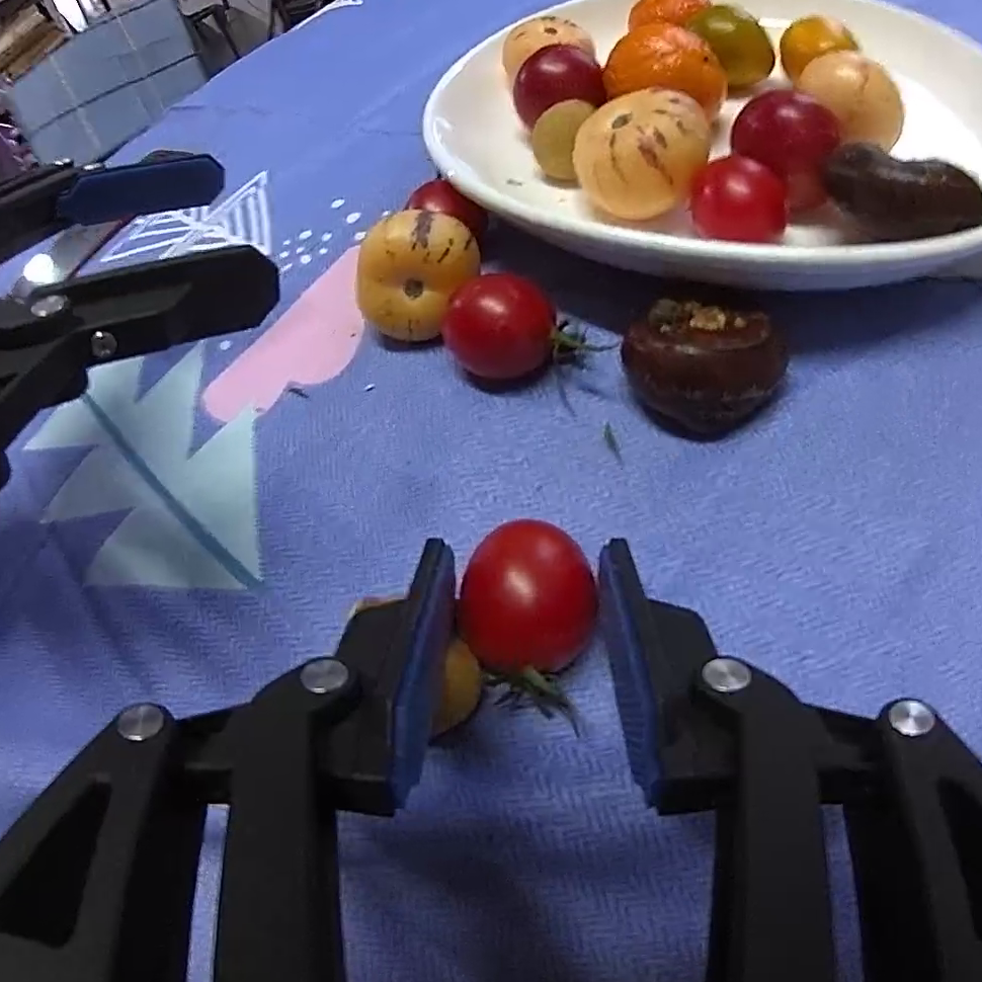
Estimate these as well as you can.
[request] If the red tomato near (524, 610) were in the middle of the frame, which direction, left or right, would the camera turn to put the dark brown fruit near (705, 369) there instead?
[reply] right
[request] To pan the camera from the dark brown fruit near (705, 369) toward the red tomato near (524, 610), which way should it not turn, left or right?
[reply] right
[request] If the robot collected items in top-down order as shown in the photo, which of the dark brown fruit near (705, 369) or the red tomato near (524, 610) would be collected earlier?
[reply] the dark brown fruit
